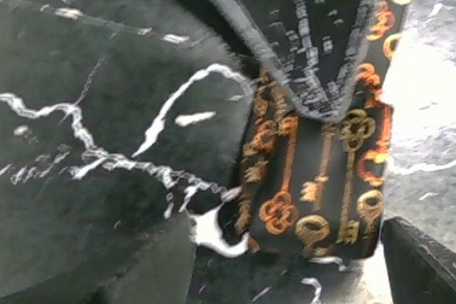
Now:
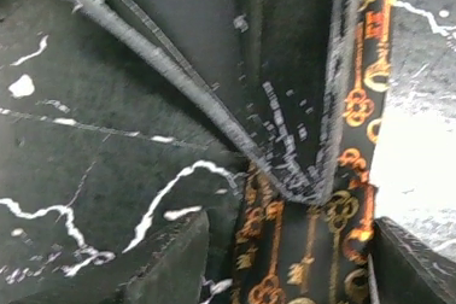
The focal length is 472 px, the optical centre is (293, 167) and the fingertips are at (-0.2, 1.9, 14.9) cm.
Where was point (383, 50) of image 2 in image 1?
out of view
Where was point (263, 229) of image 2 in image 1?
[275, 144]
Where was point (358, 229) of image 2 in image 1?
[374, 151]
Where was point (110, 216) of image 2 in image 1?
[120, 118]
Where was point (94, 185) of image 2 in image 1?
[102, 84]
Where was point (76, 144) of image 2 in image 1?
[82, 38]
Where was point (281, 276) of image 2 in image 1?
[294, 193]
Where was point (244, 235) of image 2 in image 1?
[253, 148]
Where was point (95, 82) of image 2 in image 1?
out of view
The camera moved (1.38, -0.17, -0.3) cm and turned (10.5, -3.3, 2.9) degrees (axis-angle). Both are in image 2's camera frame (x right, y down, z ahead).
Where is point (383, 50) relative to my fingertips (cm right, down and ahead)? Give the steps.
Match in image 1: out of view, so can't triangulate
Estimated depth: about 15.2 cm
Right of the camera = (x - centre x) * depth / focal length = (383 - 293) * 15.2 / 472 = 2.9 cm
Down from the camera = (y - centre y) * depth / focal length = (50 - 167) * 15.2 / 472 = -3.8 cm
Offset = (right, down, depth) - fingertips = (2.9, -3.8, 15.2) - (-0.2, 1.9, 14.9) = (3.1, -5.7, 0.3) cm
Would closing now pinch that exact spot? no
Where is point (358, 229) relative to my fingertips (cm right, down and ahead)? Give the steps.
Match in image 1: (374, 151)
Lens distortion: small
Corrected for the turn = (374, 151) rotated by (-10.5, 3.3, -2.9) degrees = (405, 233)
Shift in x = 405 - 358 = 47 px
Pixels from centre = 405 - 293 = 112 px
Depth = (focal length * move right - pixels from centre * move ahead) / shift = (472 * 1.38 - 112 * (-0.3)) / 47 = (651.36 - (-33.6)) / 47 = 684.96 / 47 = 14.6 cm
Right of the camera = (x - centre x) * depth / focal length = (358 - 293) * 14.6 / 472 = 2.0 cm
Down from the camera = (y - centre y) * depth / focal length = (229 - 167) * 14.6 / 472 = 1.9 cm
Offset = (right, down, depth) - fingertips = (2.0, 1.9, 14.6) - (-0.2, 1.9, 14.9) = (2.2, 0.0, -0.3) cm
Would closing now pinch that exact spot? maybe
